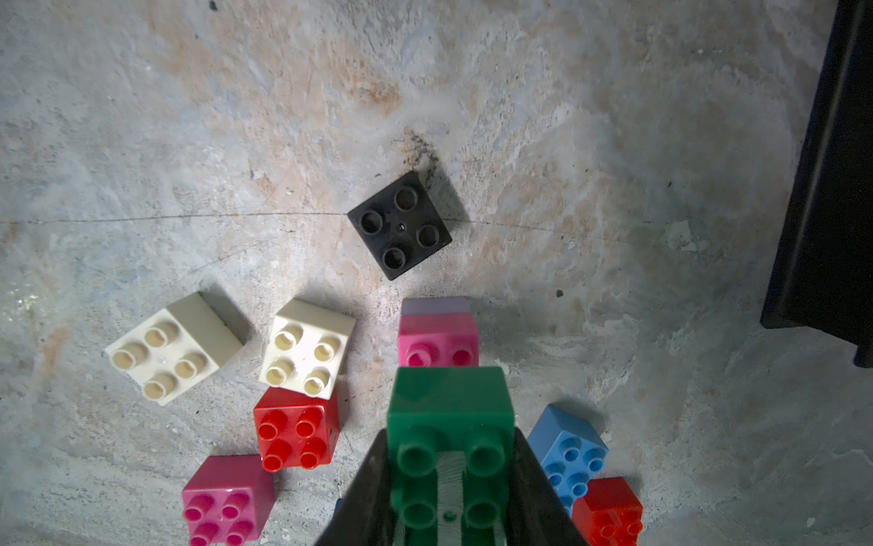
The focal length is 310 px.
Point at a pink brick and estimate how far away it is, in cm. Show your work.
Position in the image: (436, 339)
Edge pixels: (398, 339), (479, 339)
Size in the image = 479 - 398 = 81 px
Real size ≈ 3.2 cm
Distance = focal length · real size / size in the image = 310 · 3.2 / 81 = 12.2 cm
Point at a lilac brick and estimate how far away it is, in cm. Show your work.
Position in the image: (436, 305)
Edge pixels: (401, 307), (469, 304)
Size in the image = √((469 - 401)² + (307 - 304)²) = 68 px
Real size ≈ 3.2 cm
Distance = focal length · real size / size in the image = 310 · 3.2 / 68 = 14.6 cm
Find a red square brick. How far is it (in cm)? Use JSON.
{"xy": [295, 432], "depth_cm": 14.2}
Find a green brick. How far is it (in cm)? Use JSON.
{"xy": [448, 401], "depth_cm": 7.7}
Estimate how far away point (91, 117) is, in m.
0.118
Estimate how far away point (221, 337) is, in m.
0.138
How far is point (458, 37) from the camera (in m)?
0.124
